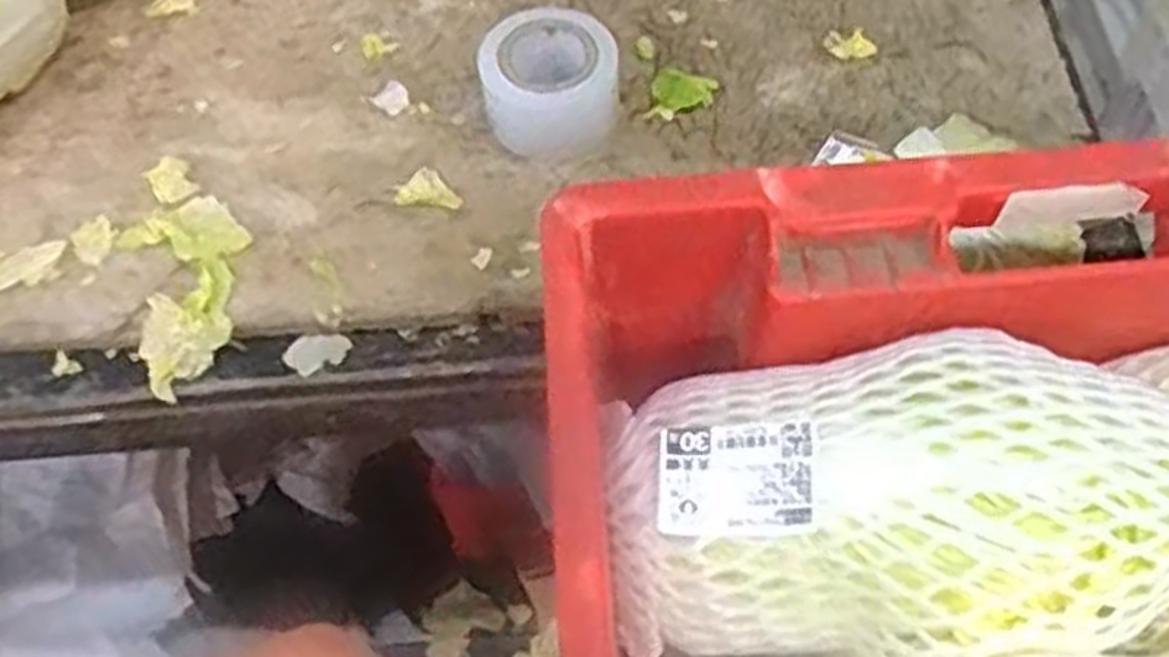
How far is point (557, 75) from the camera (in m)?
0.544
